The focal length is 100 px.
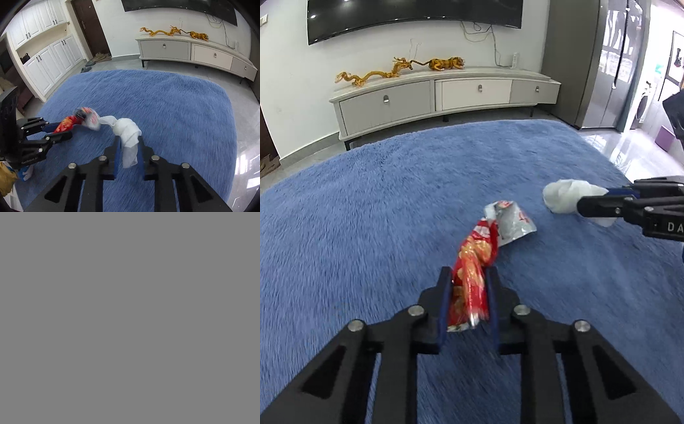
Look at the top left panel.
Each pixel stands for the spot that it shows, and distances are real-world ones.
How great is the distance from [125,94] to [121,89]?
18 millimetres

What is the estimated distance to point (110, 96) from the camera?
0.687 ft

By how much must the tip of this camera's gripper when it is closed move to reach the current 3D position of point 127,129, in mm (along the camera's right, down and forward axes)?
(-2, -18, -8)

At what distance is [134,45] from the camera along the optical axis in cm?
124.7

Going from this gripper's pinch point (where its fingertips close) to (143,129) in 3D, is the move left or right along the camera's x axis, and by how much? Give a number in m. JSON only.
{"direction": "right", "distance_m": 0.021}

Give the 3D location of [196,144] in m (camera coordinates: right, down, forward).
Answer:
(0.092, 0.041, 0.107)

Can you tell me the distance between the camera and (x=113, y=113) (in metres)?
0.177

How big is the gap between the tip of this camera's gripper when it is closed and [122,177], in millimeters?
50

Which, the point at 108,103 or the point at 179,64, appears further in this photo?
the point at 179,64

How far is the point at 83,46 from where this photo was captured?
186.1cm

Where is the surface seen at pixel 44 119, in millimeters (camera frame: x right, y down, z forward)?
(-278, 20, 243)

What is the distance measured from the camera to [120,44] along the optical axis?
1.304 metres

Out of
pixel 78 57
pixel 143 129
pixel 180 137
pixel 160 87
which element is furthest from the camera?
pixel 78 57

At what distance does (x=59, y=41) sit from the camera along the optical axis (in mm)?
1359

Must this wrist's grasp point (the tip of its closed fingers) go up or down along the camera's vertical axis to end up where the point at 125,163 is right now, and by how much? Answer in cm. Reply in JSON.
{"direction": "down", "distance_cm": 2.2}

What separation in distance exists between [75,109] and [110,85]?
10.5 cm

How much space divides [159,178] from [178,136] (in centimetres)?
8.3

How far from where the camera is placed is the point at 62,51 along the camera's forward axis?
153.2 centimetres

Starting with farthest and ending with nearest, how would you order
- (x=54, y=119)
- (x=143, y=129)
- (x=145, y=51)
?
1. (x=145, y=51)
2. (x=54, y=119)
3. (x=143, y=129)

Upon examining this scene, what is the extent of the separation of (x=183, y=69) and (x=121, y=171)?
1.274 m

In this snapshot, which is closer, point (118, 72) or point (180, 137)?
point (180, 137)

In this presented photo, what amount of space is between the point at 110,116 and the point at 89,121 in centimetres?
4.3

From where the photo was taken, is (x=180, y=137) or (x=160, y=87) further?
(x=160, y=87)

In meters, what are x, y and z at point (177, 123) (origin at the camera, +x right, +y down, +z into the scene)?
(0.072, 0.014, 0.134)

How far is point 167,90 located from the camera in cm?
17.8

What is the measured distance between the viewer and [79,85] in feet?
0.961

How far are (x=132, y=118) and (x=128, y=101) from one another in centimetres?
4.0
